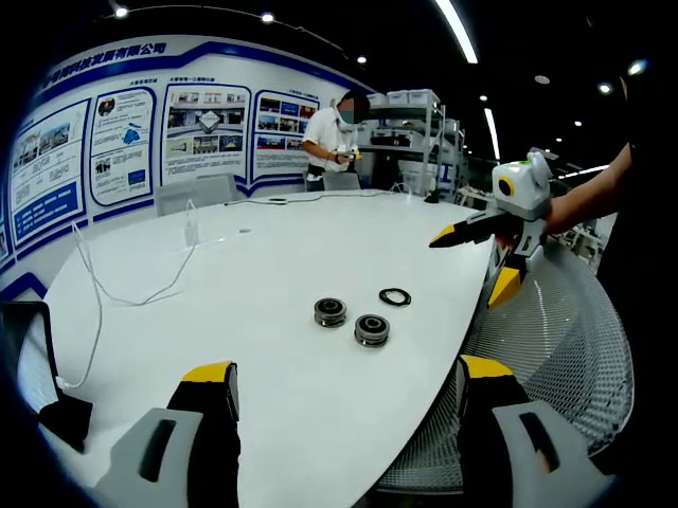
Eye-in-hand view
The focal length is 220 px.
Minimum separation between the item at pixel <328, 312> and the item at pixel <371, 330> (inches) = 0.8 in
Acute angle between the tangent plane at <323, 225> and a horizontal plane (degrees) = 0 degrees
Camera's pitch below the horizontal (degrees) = 23 degrees
